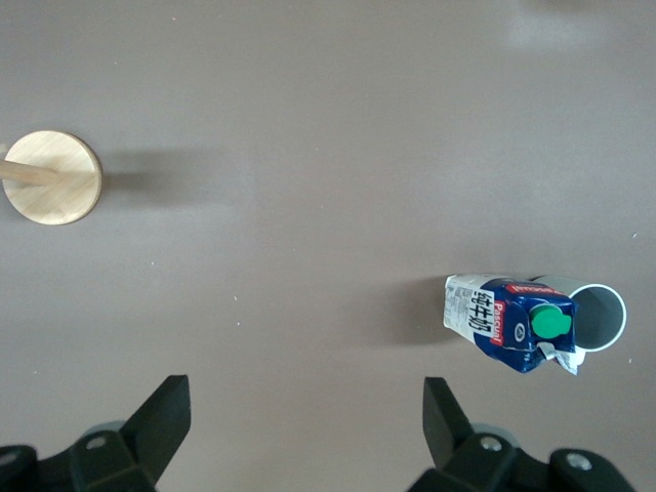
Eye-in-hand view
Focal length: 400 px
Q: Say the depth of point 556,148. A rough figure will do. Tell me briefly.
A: Approximately 55 cm.
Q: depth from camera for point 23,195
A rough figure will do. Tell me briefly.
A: About 52 cm from the camera.
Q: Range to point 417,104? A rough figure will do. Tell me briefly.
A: Its depth is about 54 cm.
